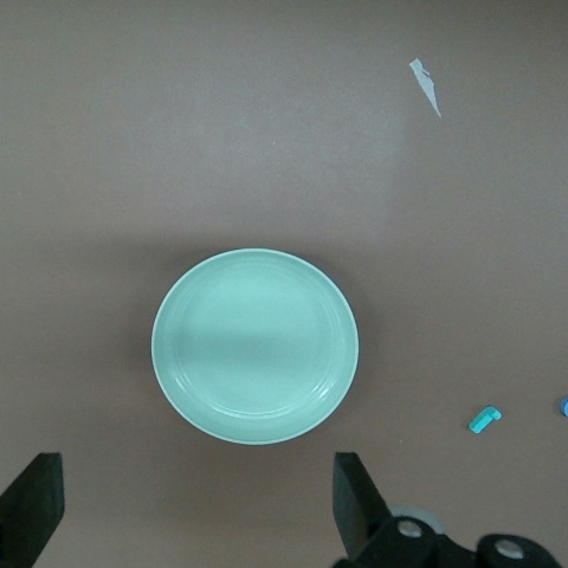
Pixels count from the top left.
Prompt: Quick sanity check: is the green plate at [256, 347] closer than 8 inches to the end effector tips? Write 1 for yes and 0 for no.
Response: 0

